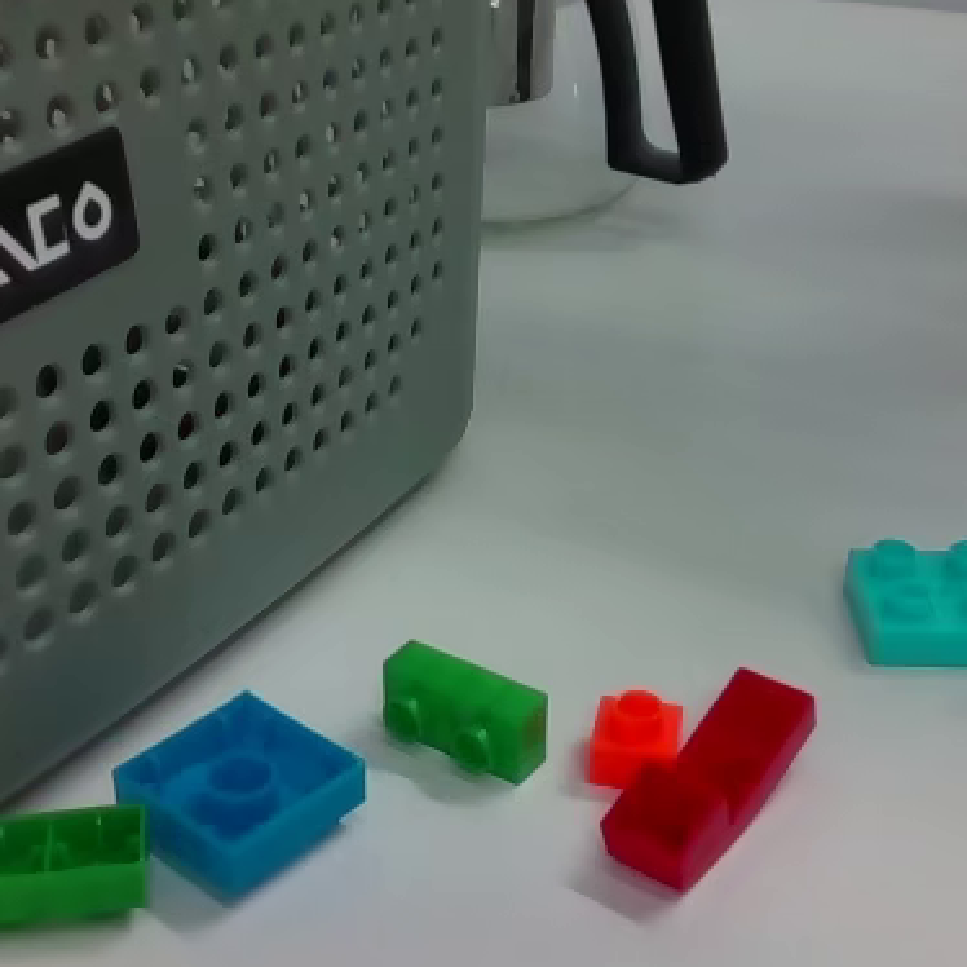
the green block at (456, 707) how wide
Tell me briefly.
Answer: 0.017m wide.
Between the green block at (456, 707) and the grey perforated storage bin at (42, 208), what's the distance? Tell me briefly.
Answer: It comes to 0.116m.
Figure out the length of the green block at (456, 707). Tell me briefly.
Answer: Looks like 0.033m.
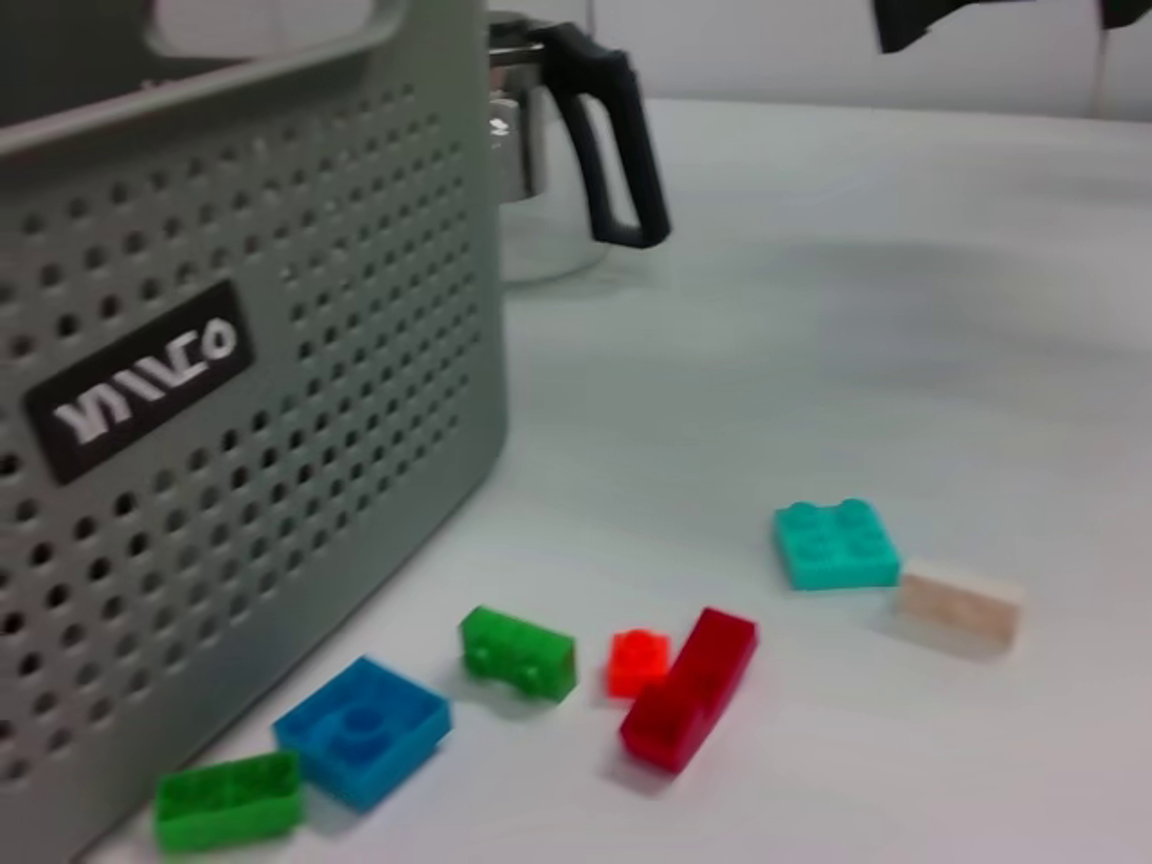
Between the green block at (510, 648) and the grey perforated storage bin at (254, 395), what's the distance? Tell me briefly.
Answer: It comes to 0.093m.
